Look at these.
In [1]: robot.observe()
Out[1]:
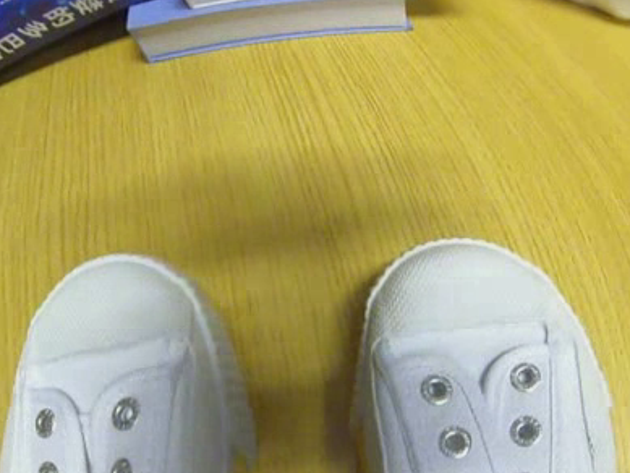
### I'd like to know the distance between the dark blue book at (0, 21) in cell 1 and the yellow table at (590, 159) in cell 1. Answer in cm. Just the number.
35.2

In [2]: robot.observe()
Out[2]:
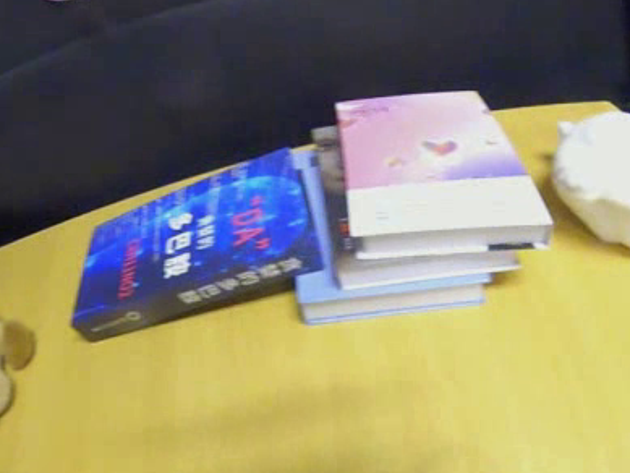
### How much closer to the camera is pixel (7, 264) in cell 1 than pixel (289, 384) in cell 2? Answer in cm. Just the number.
17.7

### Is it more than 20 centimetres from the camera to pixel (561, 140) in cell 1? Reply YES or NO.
YES

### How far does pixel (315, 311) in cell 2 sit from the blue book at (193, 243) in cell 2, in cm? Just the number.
14.7

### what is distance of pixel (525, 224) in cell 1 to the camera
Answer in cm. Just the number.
22.8

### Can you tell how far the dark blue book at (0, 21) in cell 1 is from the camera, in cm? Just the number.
28.5

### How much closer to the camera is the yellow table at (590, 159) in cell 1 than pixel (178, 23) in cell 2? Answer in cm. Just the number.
39.2

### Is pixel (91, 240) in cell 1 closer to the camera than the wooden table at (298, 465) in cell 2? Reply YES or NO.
YES

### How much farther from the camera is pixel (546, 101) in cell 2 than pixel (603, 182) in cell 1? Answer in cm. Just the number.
54.6

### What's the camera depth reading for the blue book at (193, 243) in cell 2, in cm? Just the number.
51.5

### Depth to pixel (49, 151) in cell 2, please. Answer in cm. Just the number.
72.1

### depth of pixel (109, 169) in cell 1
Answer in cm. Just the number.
26.9

